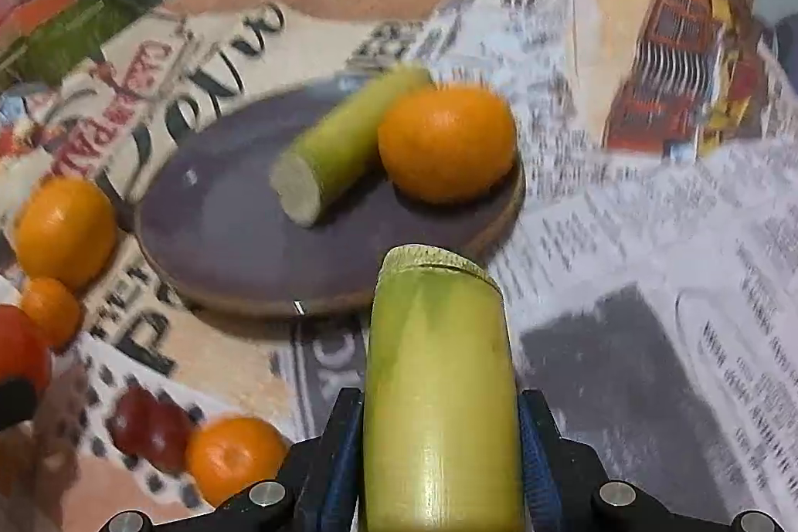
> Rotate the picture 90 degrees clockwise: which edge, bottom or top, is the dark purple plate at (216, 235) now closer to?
top
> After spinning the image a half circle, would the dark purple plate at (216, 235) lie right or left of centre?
right
